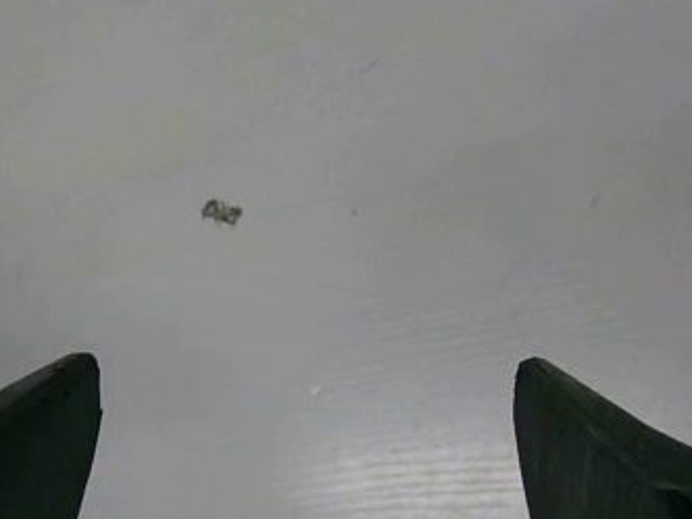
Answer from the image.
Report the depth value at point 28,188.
Point 28,188 sits 55.8 centimetres from the camera.

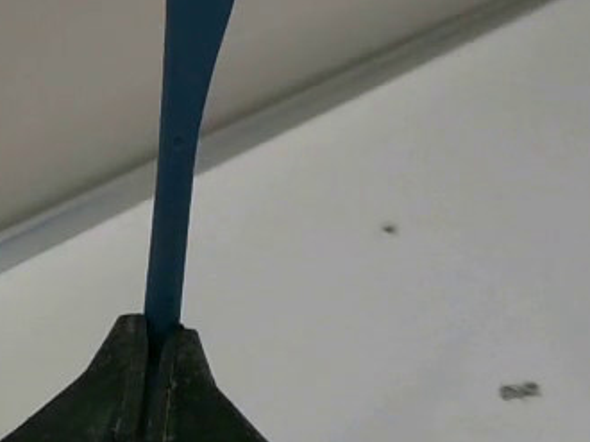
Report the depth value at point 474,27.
Point 474,27 sits 83.3 centimetres from the camera.

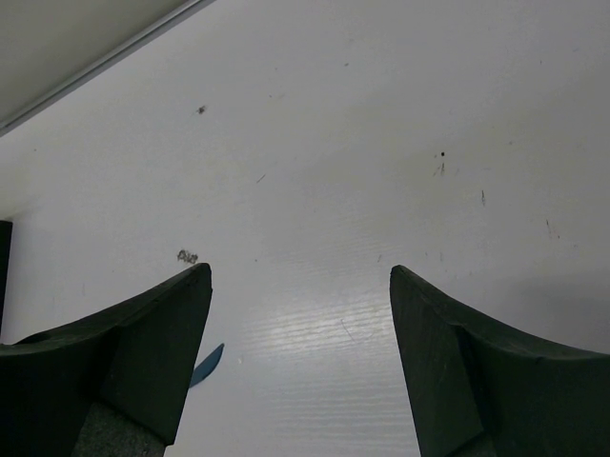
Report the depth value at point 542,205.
Point 542,205 sits 24.6 centimetres from the camera.

